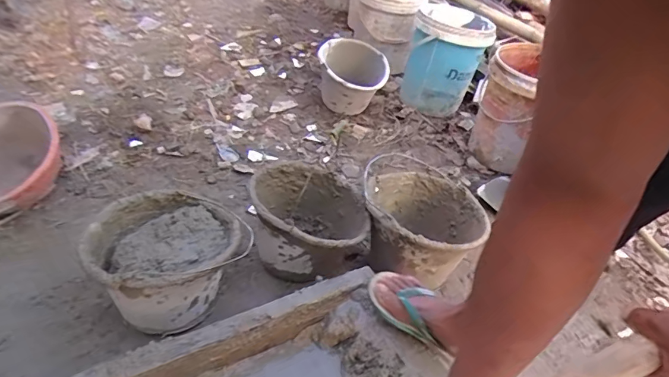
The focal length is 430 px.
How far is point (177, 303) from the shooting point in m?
0.86

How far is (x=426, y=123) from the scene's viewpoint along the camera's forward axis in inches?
67.99

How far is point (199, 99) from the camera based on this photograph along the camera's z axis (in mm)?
1689

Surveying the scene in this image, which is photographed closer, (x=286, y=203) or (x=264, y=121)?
(x=286, y=203)

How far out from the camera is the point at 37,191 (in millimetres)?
1123

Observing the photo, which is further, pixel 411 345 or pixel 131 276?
pixel 411 345

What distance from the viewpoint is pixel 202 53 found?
1.96m

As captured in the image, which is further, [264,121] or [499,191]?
[264,121]

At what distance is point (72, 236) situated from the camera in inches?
43.50

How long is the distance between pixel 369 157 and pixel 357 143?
0.08 meters

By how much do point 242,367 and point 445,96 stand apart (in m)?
1.30

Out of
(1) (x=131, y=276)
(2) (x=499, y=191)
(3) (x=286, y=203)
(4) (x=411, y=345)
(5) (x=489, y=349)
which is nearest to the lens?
(5) (x=489, y=349)

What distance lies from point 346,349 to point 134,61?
1.56 metres

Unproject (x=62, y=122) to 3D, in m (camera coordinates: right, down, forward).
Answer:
(-0.903, -0.220, 1.433)

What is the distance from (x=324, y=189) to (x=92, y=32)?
1530 mm

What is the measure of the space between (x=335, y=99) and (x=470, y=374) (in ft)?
4.47

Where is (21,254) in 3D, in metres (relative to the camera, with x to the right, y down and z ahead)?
(-0.750, 0.157, 1.035)

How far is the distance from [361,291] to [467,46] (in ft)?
3.80

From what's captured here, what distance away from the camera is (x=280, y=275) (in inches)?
42.60

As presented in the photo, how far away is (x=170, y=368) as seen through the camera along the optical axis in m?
0.76

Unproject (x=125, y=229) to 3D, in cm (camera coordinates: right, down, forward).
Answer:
(-46.5, 9.2, 96.4)

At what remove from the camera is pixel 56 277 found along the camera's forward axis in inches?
39.78

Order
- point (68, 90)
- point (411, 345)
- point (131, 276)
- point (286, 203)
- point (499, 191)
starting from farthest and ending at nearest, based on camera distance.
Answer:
point (68, 90), point (499, 191), point (286, 203), point (411, 345), point (131, 276)
